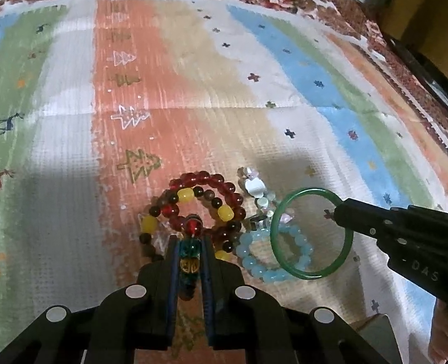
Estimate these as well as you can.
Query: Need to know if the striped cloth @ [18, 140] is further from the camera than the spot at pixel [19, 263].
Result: yes
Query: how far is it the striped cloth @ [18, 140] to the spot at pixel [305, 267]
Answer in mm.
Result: 311
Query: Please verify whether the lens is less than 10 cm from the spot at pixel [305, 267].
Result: no
